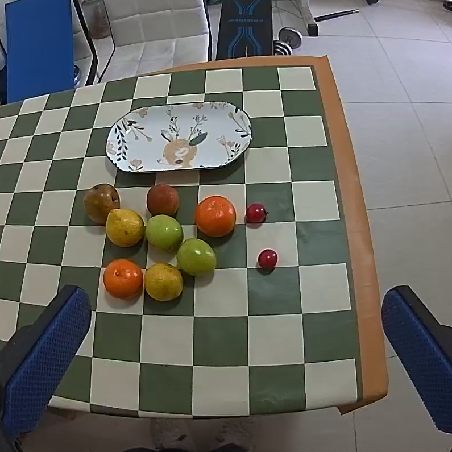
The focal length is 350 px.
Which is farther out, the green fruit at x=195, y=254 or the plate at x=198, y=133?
It's the plate.
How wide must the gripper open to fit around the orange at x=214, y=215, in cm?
6.3 centimetres wide.
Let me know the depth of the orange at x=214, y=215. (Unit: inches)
Roughly 20.8 inches from the viewpoint.
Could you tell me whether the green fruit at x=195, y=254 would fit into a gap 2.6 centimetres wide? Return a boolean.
false
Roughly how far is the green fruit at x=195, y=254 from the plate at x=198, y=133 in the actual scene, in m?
Estimated: 0.252 metres.
